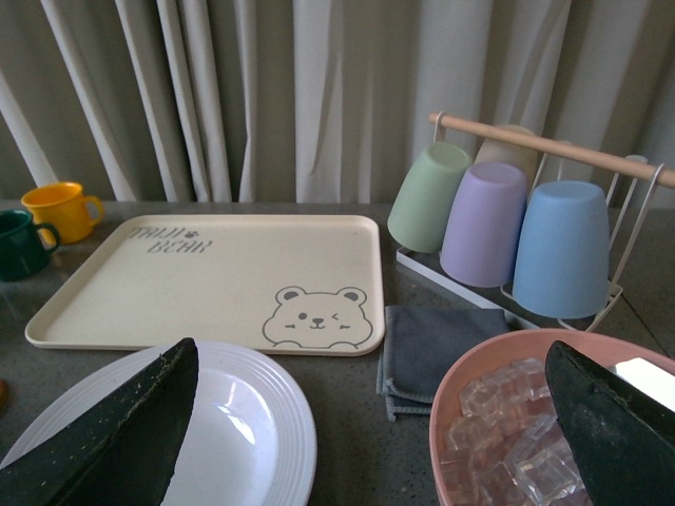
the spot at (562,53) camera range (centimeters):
54.2
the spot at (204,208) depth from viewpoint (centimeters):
68.7
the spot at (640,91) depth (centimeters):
57.8
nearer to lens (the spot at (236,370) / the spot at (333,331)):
spot at (236,370)
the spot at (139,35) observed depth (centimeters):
55.2
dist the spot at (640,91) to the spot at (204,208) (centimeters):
66.6
